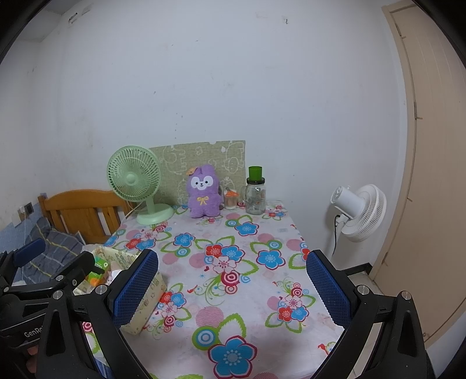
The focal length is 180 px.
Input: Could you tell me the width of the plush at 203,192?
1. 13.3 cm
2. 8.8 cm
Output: 1
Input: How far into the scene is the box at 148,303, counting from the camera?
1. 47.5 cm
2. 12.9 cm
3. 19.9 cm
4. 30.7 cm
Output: 4
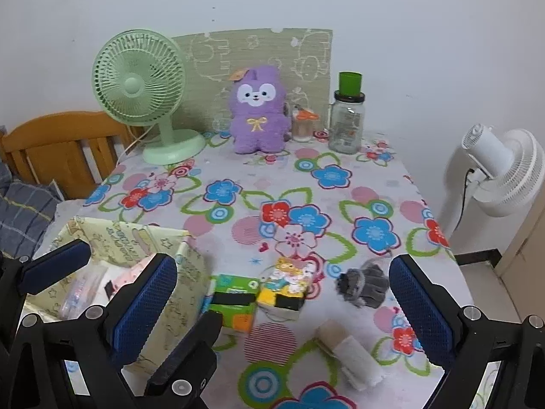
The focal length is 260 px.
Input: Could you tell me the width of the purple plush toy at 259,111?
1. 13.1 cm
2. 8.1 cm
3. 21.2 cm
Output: 1
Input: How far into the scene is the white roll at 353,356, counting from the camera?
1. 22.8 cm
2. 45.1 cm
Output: 1
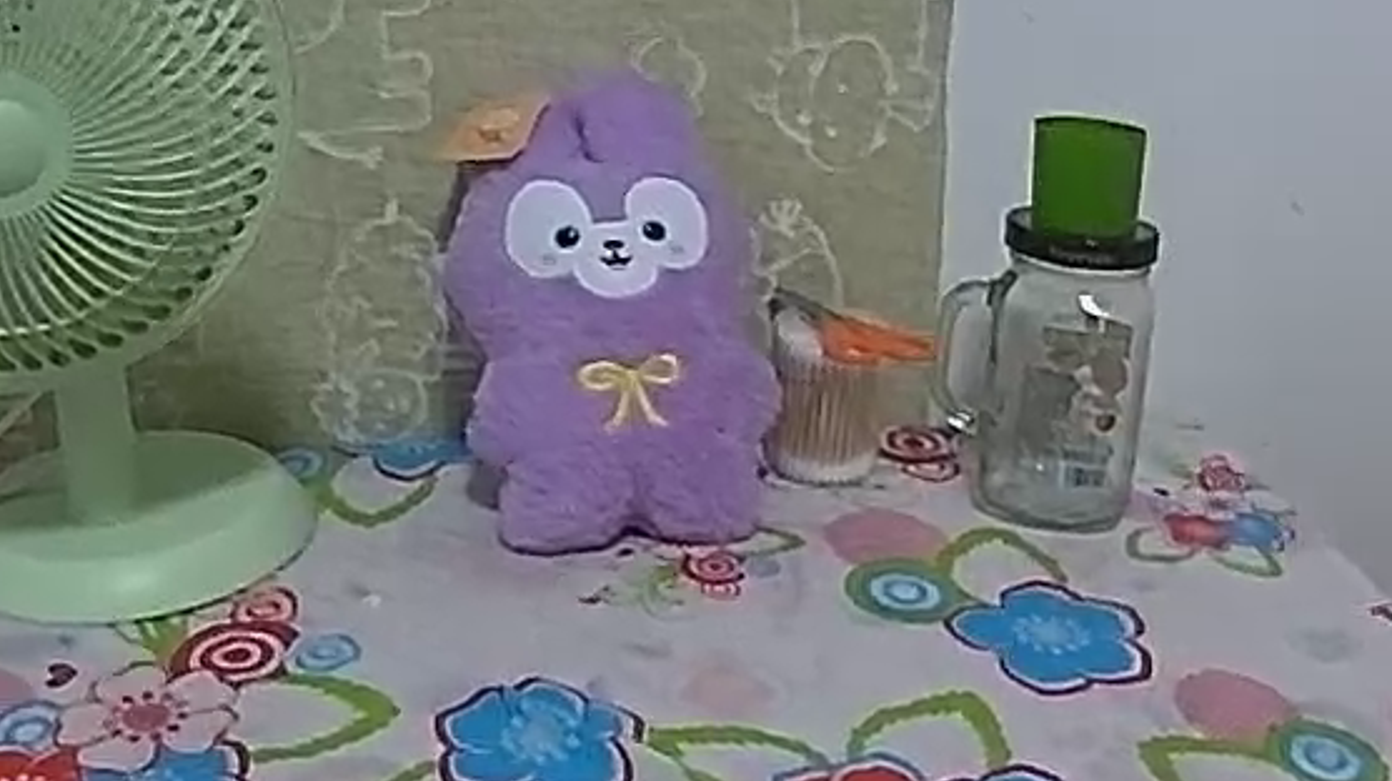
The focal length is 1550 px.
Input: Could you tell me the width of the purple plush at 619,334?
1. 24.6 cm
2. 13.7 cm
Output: 2
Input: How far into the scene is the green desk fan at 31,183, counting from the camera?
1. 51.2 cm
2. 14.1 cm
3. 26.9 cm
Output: 1
